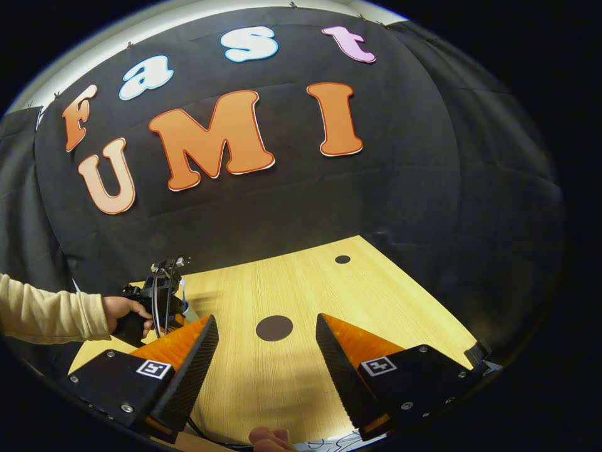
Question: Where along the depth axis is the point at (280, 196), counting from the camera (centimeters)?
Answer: 65 centimeters

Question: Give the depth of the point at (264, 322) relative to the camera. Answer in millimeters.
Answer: 401 millimeters

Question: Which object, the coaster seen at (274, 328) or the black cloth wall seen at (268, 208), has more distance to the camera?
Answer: the black cloth wall

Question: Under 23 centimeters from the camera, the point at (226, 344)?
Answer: nope

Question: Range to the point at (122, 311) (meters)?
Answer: 0.19 meters

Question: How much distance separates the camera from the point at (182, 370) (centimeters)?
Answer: 6 centimeters

